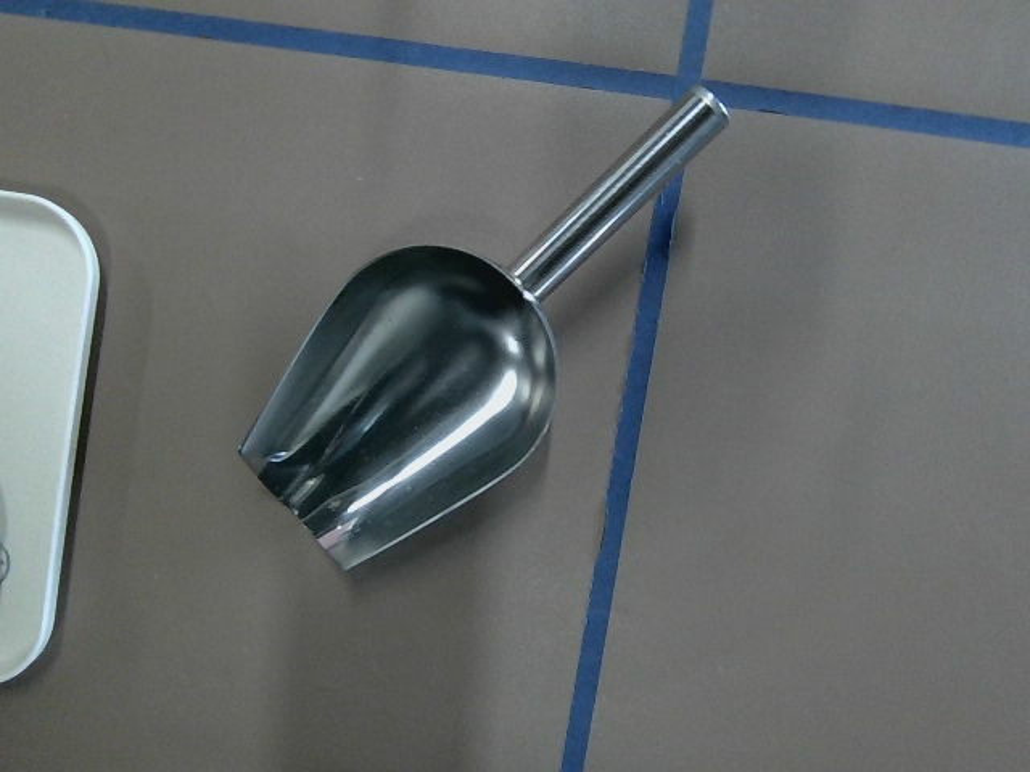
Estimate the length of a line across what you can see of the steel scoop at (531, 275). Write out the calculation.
Actual size ≈ 21.8 cm
Opposite edges: (295, 512), (712, 95)
Size in pixels = √((712 − 295)² + (512 − 95)²) = 590 px
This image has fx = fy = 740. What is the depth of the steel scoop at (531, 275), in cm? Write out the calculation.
Depth = focal length × actual size / size in pixels = 740 × 21.8 / 590 = 27.3 cm
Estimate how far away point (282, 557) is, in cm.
31.4
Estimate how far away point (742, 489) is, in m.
0.304
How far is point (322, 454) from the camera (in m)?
0.289
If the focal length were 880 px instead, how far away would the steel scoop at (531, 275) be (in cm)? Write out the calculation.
Depth = focal length × actual size / size in pixels = 880 × 21.8 / 590 = 32.5 cm
